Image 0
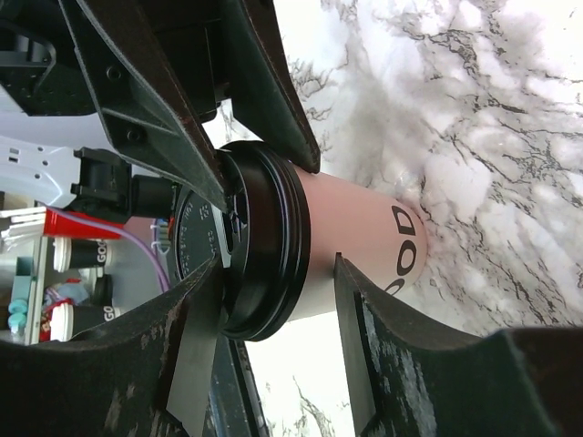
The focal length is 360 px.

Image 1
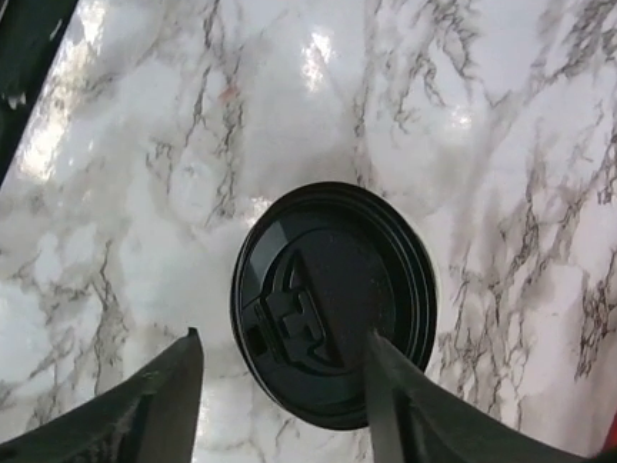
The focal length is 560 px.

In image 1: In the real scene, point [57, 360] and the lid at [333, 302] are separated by 17 cm, point to point.
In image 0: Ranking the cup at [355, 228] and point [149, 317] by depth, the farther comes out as the cup at [355, 228].
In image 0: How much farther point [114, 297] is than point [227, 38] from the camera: 67 cm.
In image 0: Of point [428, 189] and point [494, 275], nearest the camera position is point [494, 275].
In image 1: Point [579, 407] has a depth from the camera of 38 cm.
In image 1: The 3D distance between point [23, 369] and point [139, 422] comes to 24 cm.
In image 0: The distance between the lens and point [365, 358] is 9 cm.
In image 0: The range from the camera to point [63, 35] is 17 cm.
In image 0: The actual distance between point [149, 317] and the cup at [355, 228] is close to 10 cm.
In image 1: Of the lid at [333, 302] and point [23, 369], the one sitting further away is point [23, 369].
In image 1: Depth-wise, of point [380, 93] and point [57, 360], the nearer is point [57, 360].
